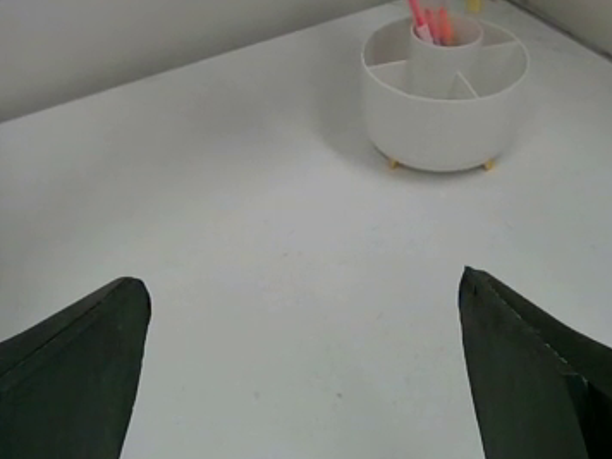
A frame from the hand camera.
point <47, 114> depth estimate ... 72.4 centimetres
point <430, 54> depth (from camera) ... 56.7 centimetres
camera depth of point <33, 153> ... 67.6 centimetres
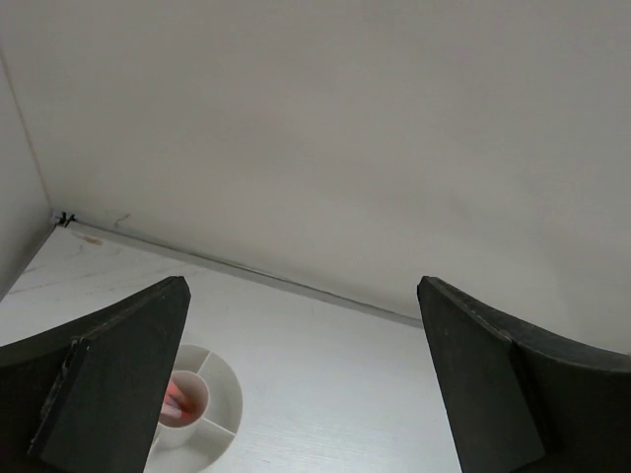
point <362, 112> depth estimate ... 44.9 centimetres
point <193, 319> depth (from camera) ... 59.9 centimetres
camera depth of point <368, 98> ... 43.4 centimetres
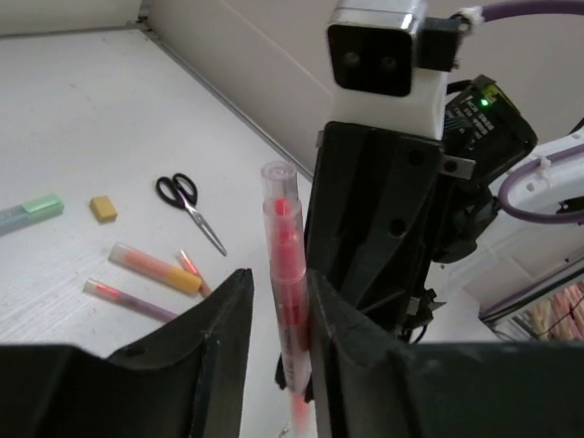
point <432, 6> depth estimate ... 66.9 centimetres
point <73, 318> depth (from camera) ... 42.1 centimetres
camera depth of point <504, 320> ... 83.0 centimetres
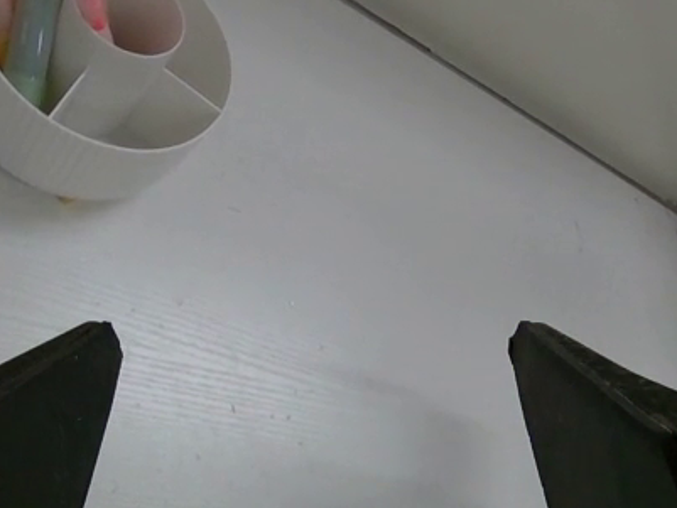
point <373, 21> depth estimate ... 68.3 centimetres
point <662, 363> depth (from camera) ... 80.1 centimetres
camera depth of point <144, 458> ... 39.5 centimetres
